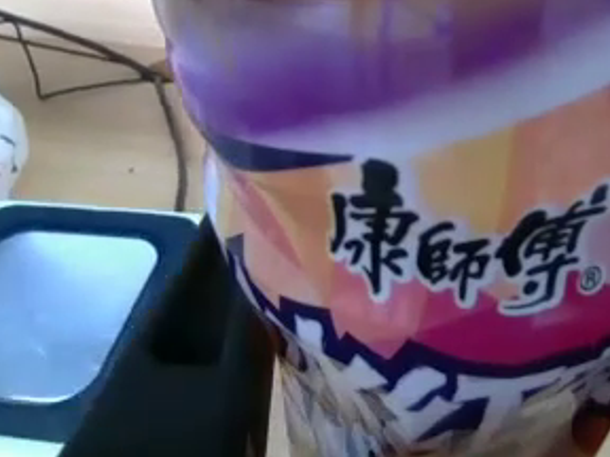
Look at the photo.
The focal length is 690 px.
In the real scene, the white scanner located at (5, 328) and the bottle located at (473, 77) are separated by 221mm, point to point.
In the real scene, the surface at (134, 172) and the surface at (310, 214) are separated by 392mm, point to point.
In the real scene, the surface at (238, 166) and the surface at (43, 324) are separated by 190mm, point to point.
In the real scene, the surface at (600, 9) and the surface at (594, 299) are separated by 32mm, point to point.
Along the camera's viewing axis, the bottle located at (473, 77) is 56mm out.
Depth comparison of the white scanner located at (5, 328) and the surface at (600, 9): the farther is the white scanner located at (5, 328).
The front-to-back separation from the surface at (238, 166) back to the surface at (134, 172) is 373mm.
